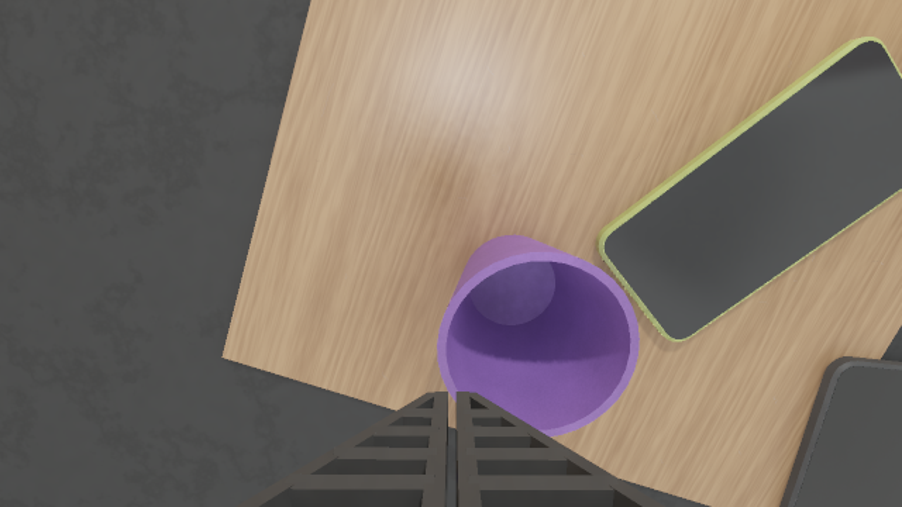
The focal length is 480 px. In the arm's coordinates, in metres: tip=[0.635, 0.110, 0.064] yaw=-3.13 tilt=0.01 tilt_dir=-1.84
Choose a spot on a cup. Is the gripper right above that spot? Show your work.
Cup: pixel (539, 334)
Spot straight below the gripper: (451, 311)
Offset right in the picture ~ 0.041 m
Offset up in the picture ~ -0.032 m
Picture right, in the arm's axes = (cos(yaw), sin(yaw)) = (cos(-3.13), sin(-3.13)) = (-1.000, -0.012)
Picture up, in the arm's axes = (-sin(yaw), cos(yaw)) = (0.012, -1.000)
Move = offset right * picture right + offset up * picture up = 0.041 * (-1.000, -0.012) + (-0.032) * (0.012, -1.000) = (-0.041, 0.032) m
New position = tip + move = (0.635, 0.110) + (-0.041, 0.032) = (0.594, 0.142) m
Distance to move = sqrt((-0.041)**2 + 0.032**2) = 0.052 m
Lined up (within 0.02 m)? 0.052 >= 0.02, so no
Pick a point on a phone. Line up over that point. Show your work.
Phone: pixel (764, 193)
Spot straight below the gripper: (451, 311)
Offset right in the picture ~ 0.140 m
Offset up in the picture ~ 0.031 m
Picture right, in the arm's axes = (cos(yaw), sin(yaw)) = (cos(-3.13), sin(-3.13)) = (-1.000, -0.012)
Picture up, in the arm's axes = (-sin(yaw), cos(yaw)) = (0.012, -1.000)
Move = offset right * picture right + offset up * picture up = 0.140 * (-1.000, -0.012) + 0.031 * (0.012, -1.000) = (-0.140, -0.033) m
New position = tip + move = (0.635, 0.110) + (-0.140, -0.033) = (0.495, 0.077) m
Distance to move = sqrt((-0.140)**2 + (-0.033)**2) = 0.144 m
Lined up already (within 0.02 m)? 0.144 >= 0.02, so no
